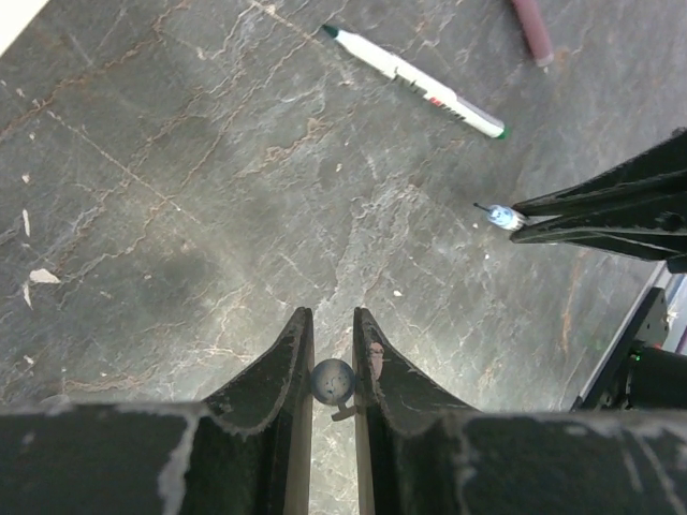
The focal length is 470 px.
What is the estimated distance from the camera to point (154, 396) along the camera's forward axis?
0.169 m

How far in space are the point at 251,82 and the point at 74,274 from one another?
0.094 metres

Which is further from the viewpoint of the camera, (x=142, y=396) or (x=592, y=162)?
(x=592, y=162)

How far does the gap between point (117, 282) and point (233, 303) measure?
4.4 cm

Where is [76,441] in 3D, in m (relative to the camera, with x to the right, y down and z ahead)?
(-0.019, 0.013, 0.032)

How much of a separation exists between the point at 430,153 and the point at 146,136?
0.146m

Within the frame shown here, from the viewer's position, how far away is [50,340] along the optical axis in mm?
146

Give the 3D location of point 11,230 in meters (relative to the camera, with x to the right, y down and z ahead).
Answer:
(-0.099, -0.008, 0.136)

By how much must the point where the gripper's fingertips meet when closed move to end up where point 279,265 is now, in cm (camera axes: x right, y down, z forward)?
(-2.4, -1.6, 4.7)

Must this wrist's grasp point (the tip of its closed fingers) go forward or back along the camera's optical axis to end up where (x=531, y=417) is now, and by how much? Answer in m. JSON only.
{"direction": "back", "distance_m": 0.116}

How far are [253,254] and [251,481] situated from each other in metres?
0.141

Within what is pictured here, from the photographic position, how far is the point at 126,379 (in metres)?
0.162

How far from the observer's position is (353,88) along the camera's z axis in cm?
21.0

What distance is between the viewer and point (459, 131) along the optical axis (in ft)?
0.854

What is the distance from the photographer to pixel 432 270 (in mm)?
260

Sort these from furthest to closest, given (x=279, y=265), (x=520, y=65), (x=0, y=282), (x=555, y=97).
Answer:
(x=555, y=97) > (x=520, y=65) > (x=279, y=265) > (x=0, y=282)

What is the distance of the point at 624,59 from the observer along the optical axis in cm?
38.2

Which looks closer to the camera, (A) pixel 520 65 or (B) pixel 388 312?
(B) pixel 388 312

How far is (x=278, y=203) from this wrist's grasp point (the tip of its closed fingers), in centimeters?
6.5

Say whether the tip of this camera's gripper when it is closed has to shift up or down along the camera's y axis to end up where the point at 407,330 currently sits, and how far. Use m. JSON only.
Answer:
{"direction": "down", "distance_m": 0.021}

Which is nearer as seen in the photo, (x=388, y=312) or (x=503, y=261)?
(x=388, y=312)

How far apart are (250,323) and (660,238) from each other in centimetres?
19.9

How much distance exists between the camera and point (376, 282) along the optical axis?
9.18 inches

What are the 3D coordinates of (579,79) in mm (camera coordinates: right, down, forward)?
(172, -130, 338)

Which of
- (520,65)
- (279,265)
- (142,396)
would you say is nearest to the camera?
(142,396)

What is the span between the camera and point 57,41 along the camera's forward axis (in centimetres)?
13.8

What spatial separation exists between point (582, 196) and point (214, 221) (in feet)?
0.580
